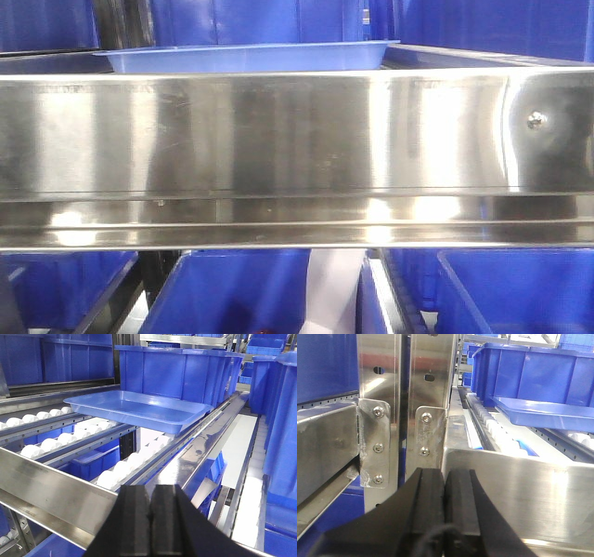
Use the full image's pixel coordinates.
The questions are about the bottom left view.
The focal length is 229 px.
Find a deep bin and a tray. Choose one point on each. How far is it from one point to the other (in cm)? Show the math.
Deep bin: pixel (173, 371), depth ≈ 68.2 cm
Tray: pixel (134, 408), depth ≈ 68.4 cm
Gap in the image plane ≈ 16.0 cm
Depth gap = 68.4 − 68.2 = 0.2 cm
Straight-line distance = √(gap in the image plane² + depth gap²) = √(16.0² + 0.2²) = 16.0 cm
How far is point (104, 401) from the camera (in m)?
0.693
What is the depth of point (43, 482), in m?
0.274
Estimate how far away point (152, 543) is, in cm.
7.5
